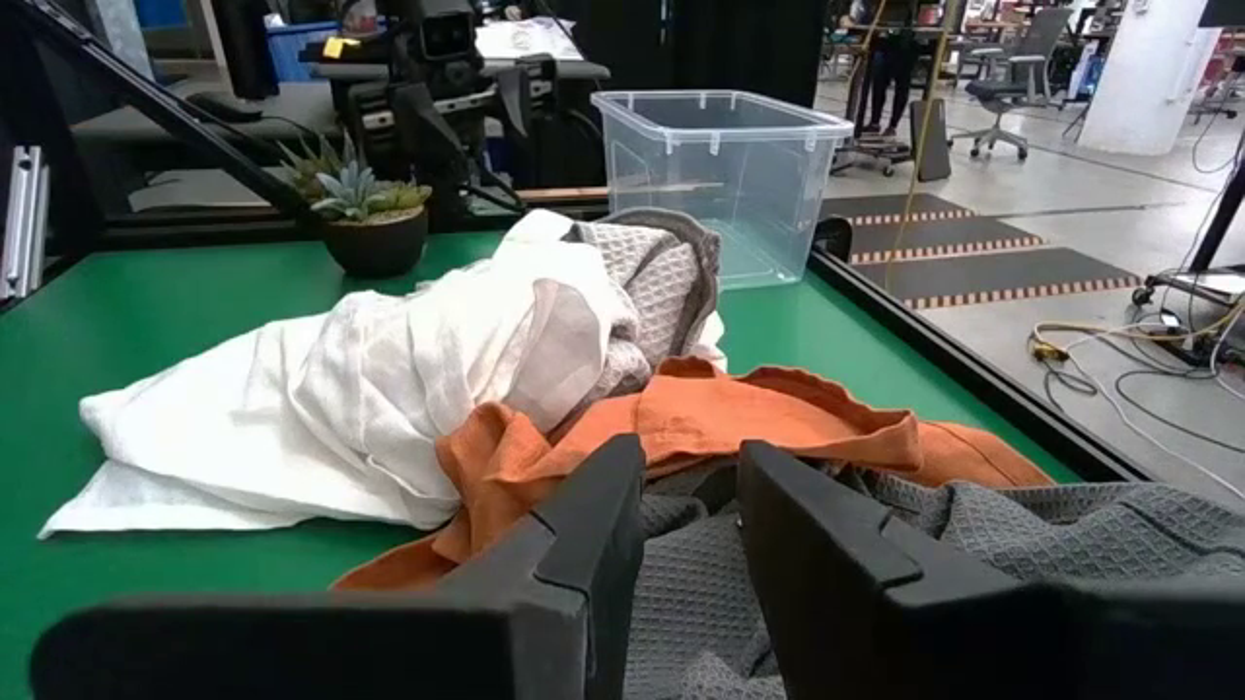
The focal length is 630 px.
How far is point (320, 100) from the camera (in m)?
1.154
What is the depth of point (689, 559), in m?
0.221
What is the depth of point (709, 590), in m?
0.216
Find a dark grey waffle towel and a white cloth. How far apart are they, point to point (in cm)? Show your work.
Dark grey waffle towel: at (1086, 531), depth ~ 17.2 cm
White cloth: at (279, 434), depth ~ 34.4 cm
Difference across the image ~ 32.0 cm
Depth difference = 34.4 - 17.2 = 17.2 cm
Straight-line distance = sqrt(difference across the image**2 + depth difference**2) = sqrt(32.0**2 + 17.2**2) = 36.3 cm
